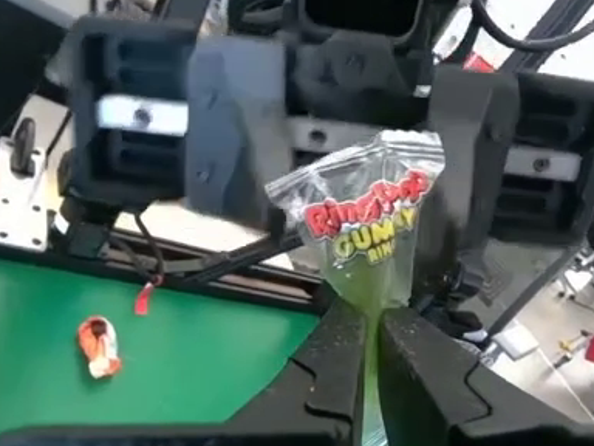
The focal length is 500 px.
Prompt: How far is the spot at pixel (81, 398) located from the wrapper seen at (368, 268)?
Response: 418mm

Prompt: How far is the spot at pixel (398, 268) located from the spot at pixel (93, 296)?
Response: 500mm

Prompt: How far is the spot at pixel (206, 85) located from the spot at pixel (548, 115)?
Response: 120mm

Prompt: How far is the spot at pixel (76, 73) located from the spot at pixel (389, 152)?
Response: 115mm

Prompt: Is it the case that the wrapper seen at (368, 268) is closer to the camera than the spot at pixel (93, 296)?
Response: yes

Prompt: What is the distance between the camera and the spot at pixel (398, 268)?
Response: 103mm

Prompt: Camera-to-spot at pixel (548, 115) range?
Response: 175mm

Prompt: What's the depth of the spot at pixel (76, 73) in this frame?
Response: 167mm

